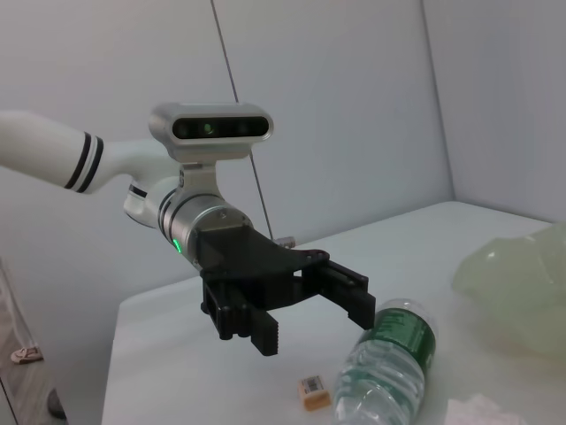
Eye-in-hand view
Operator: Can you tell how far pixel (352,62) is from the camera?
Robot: ~0.90 m.
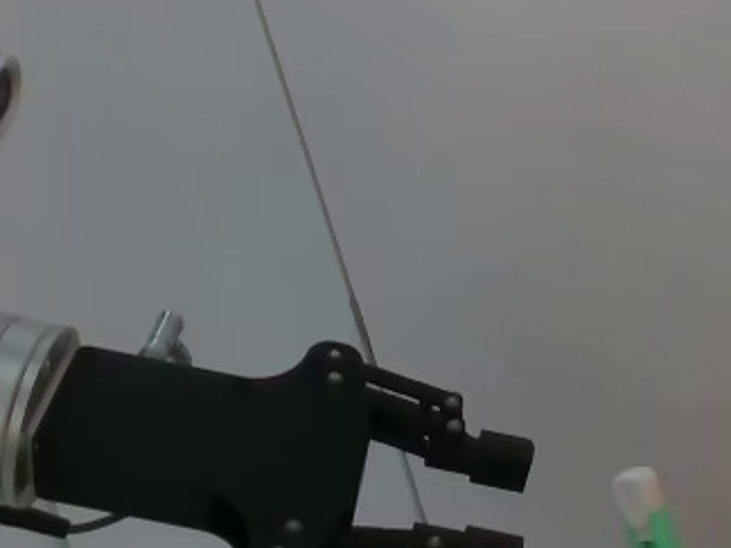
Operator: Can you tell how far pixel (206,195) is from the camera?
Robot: ~0.83 m.
